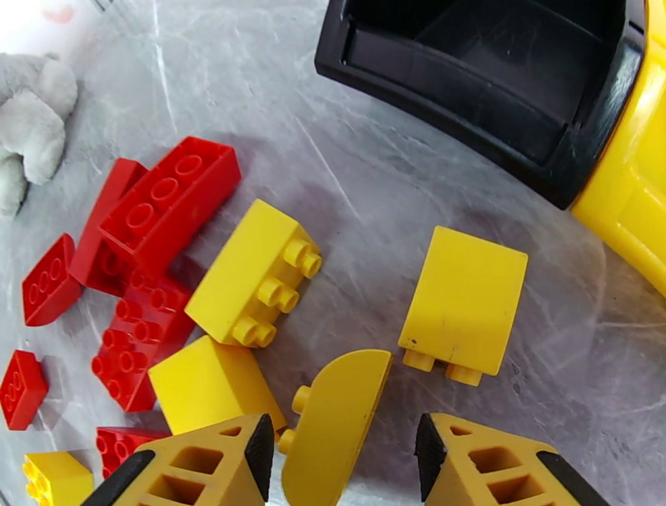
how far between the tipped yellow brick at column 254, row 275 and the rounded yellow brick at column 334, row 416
Looks like 5.1 cm.
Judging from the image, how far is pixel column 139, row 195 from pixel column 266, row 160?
They're about 6.3 cm apart.
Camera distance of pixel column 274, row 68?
Around 18.1 cm.
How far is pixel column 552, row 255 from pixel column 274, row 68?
That's roughly 17.6 cm.
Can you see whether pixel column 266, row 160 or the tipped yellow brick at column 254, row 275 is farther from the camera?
Pixel column 266, row 160 lies farther out.
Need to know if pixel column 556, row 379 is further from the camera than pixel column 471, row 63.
No.
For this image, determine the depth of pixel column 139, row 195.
I'd estimate 13.2 cm.
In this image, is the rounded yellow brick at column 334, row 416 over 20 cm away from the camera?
No.
